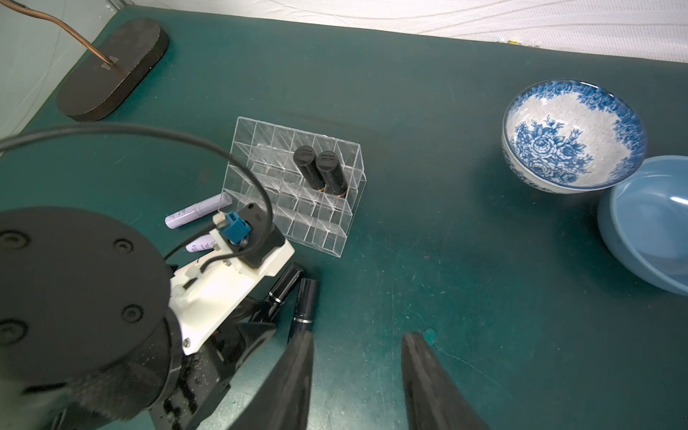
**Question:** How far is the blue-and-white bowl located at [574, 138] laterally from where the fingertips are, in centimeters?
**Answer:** right: 24.5

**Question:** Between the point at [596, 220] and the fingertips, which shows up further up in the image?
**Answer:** The point at [596, 220]

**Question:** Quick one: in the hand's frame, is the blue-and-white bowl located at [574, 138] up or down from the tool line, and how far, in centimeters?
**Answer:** up: 3.5

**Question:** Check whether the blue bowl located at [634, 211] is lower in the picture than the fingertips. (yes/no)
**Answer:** No

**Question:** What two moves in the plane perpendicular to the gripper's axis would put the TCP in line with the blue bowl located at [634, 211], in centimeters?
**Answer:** right: 28.5, then down: 2.2

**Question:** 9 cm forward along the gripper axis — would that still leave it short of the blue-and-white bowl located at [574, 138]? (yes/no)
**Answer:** Yes

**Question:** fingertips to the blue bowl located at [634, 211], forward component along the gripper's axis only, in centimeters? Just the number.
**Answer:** 15.7

